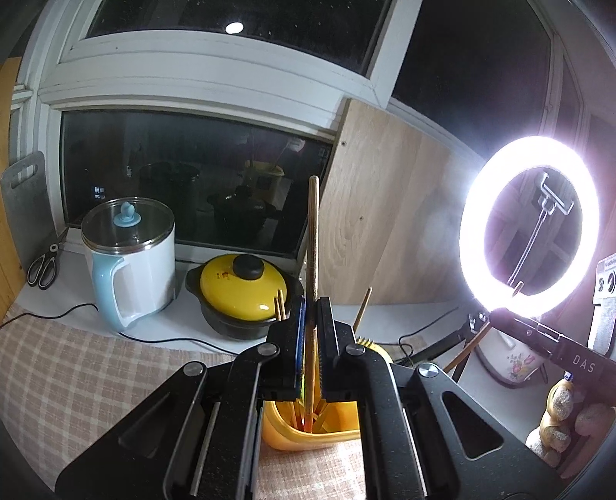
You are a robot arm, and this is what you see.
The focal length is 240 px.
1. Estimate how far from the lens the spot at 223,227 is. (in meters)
0.500 meters
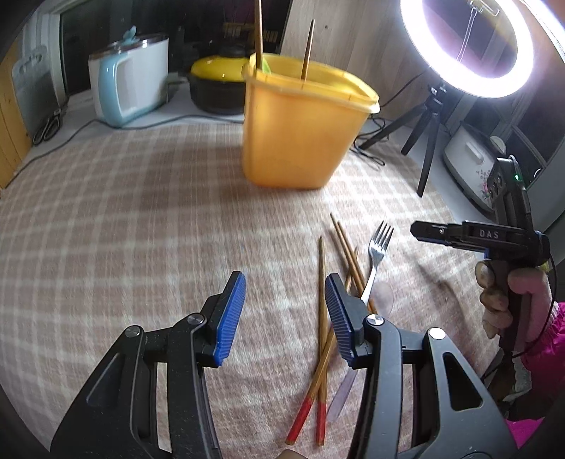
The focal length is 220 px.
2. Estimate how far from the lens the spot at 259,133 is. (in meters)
0.203 meters
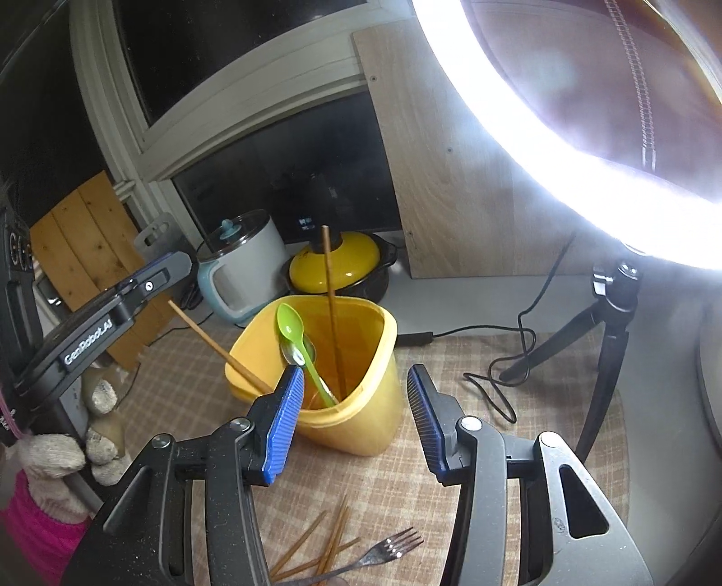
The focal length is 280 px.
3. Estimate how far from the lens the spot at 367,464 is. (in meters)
0.261 meters
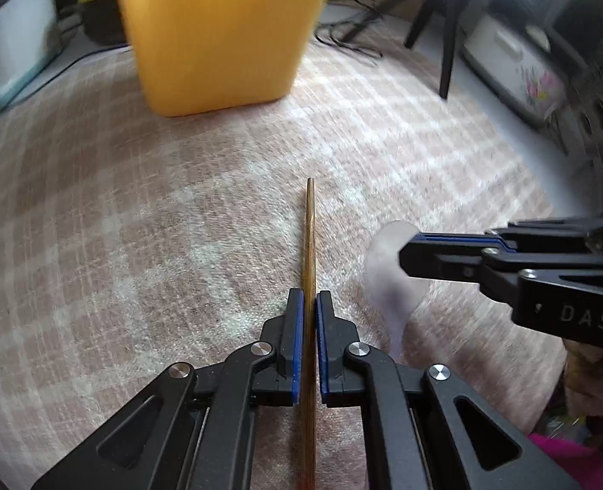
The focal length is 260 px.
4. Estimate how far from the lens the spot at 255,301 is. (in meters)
0.127 meters
